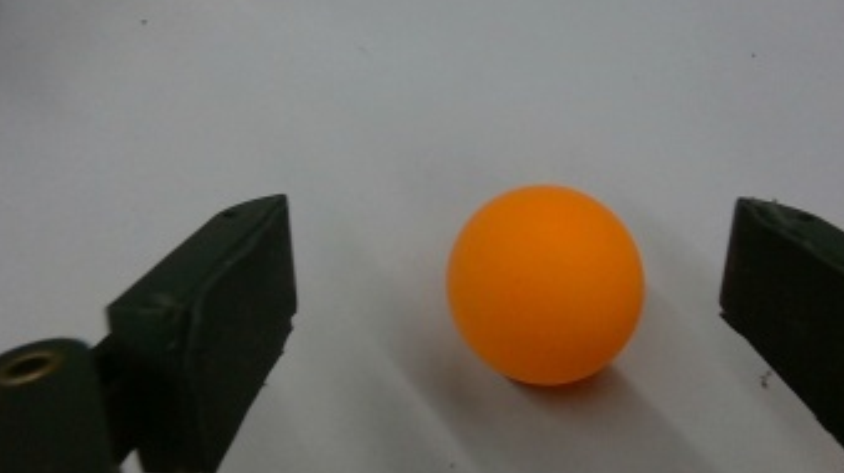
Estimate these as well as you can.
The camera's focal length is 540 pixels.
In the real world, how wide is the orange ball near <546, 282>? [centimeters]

4 cm

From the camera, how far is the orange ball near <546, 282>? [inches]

Maybe 4 in.

